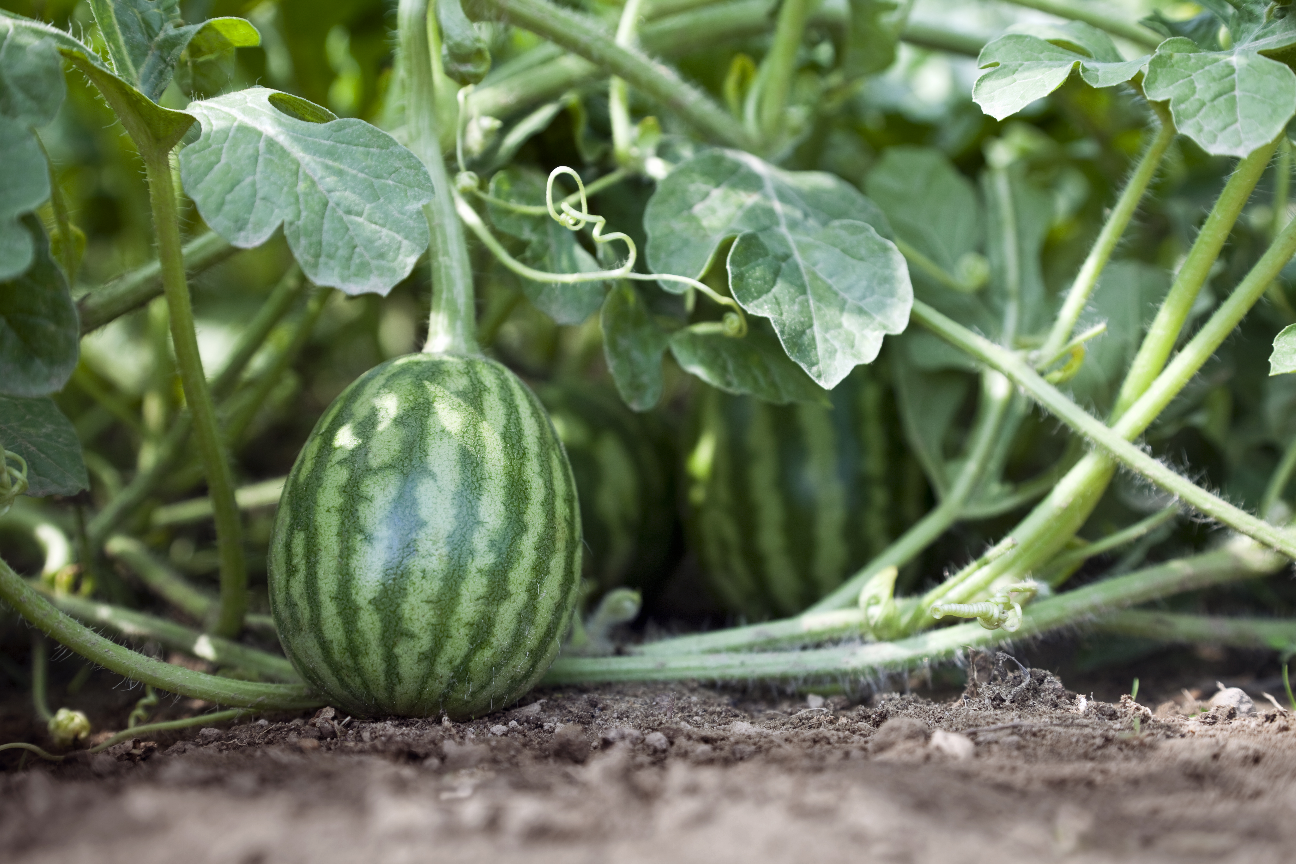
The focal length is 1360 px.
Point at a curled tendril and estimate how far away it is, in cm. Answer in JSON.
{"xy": [598, 236], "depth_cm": 50.1}
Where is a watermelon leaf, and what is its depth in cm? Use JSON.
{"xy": [787, 254], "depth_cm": 51.9}
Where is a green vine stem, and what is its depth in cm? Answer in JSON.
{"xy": [931, 641], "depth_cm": 51.4}
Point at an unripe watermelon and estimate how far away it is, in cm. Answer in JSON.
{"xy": [428, 543], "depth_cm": 44.3}
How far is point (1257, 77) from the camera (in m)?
0.458
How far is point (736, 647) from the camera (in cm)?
53.4
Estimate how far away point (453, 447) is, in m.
0.455
